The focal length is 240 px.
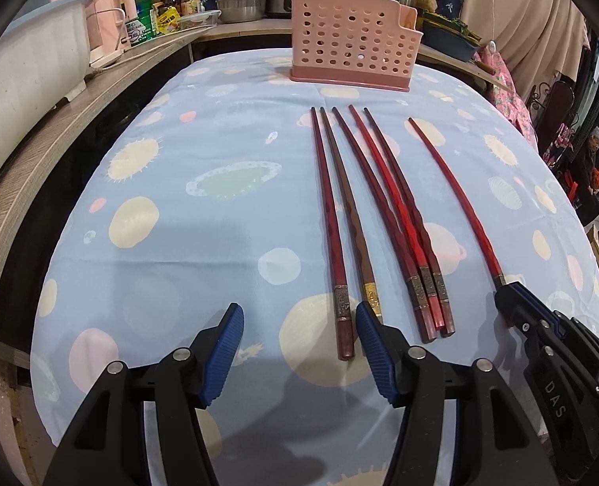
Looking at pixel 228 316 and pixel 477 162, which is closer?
pixel 228 316

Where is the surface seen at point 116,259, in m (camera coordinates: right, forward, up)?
(-0.130, 0.137, -0.012)

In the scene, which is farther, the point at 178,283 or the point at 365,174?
the point at 365,174

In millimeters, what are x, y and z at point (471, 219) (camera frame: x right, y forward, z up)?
(142, 163, 19)

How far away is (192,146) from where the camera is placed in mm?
200

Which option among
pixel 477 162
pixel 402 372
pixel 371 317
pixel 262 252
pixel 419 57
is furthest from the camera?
pixel 419 57

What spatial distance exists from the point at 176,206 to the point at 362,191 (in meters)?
0.138

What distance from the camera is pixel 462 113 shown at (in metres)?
0.278

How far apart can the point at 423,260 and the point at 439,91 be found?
1.258 ft

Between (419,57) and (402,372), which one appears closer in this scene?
(402,372)

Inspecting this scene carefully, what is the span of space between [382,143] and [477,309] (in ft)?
0.542

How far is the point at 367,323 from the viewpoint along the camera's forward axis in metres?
0.100

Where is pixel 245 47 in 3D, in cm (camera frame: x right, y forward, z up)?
(-15.3, 51.2, 55.6)

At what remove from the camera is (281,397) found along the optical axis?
10.2 centimetres

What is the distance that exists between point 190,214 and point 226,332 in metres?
0.098

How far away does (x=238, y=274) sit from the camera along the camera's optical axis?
13.7 cm

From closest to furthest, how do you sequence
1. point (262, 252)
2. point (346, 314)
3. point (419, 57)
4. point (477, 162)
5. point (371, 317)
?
point (371, 317), point (346, 314), point (262, 252), point (477, 162), point (419, 57)

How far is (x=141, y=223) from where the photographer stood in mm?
153

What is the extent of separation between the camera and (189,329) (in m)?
0.118

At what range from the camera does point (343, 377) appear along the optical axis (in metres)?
0.108

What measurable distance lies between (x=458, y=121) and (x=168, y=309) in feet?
1.287

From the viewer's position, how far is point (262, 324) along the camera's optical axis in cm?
12.3

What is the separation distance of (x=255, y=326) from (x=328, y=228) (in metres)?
0.074
